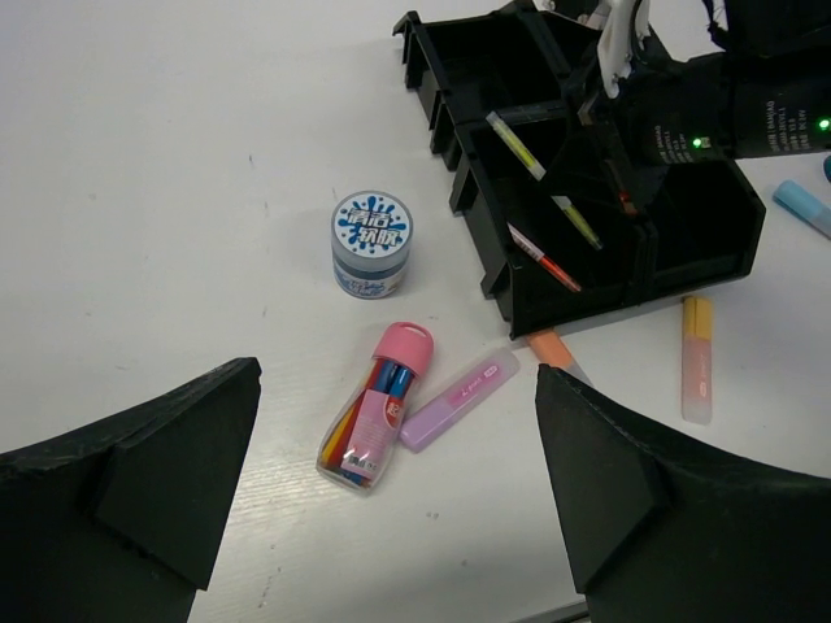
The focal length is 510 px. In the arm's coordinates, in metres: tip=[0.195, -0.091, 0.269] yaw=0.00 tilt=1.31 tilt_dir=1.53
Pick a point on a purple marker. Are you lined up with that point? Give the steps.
Purple marker: pixel (491, 370)
Spot straight below the gripper: (367, 470)
Error right in the picture ≈ 0.099 m
Error up in the picture ≈ 0.084 m
Picture right, in the arm's axes = (cos(yaw), sin(yaw)) = (cos(0.00), sin(0.00)) = (1.000, 0.000)
Picture up, in the arm's axes = (-sin(yaw), cos(yaw)) = (0.000, 1.000)
Move = error right * picture right + error up * picture up = 0.099 * (1.000, 0.000) + 0.084 * (0.000, 1.000) = (0.099, 0.084) m
Target = tip + move = (0.195, -0.091) + (0.099, 0.084) = (0.294, -0.007) m
Distance to move = sqrt(0.099^2 + 0.084^2) = 0.130 m
Lined up (within 0.02 m)? 0.130 >= 0.02, so no
